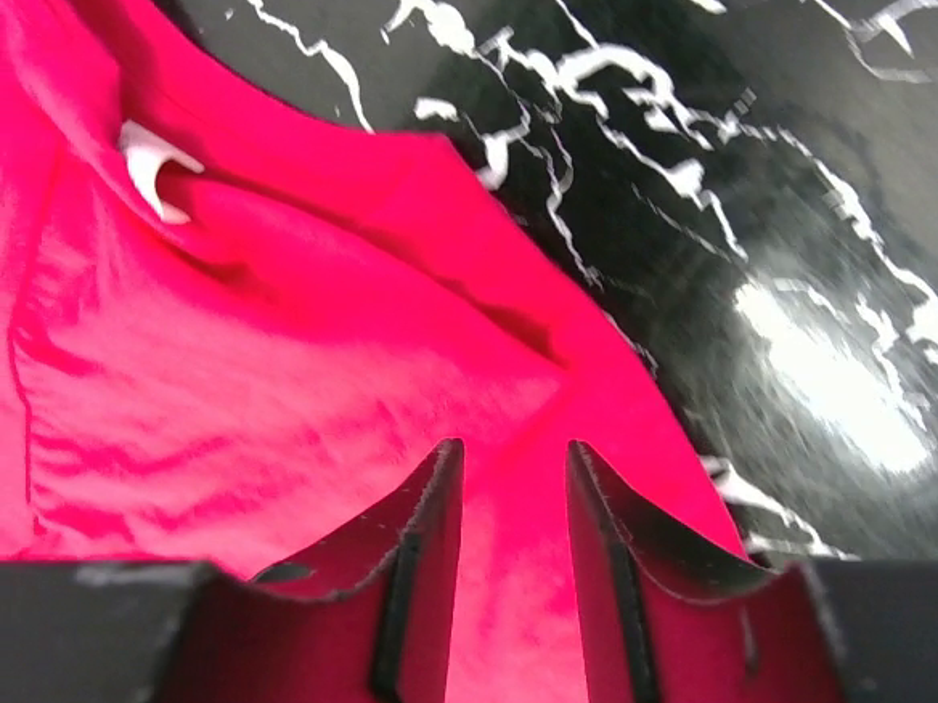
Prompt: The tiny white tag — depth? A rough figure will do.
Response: 168 mm.

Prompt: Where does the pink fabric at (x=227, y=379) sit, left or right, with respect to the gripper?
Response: Left.

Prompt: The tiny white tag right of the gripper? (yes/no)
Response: No.

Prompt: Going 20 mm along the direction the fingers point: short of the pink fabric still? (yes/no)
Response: Yes.

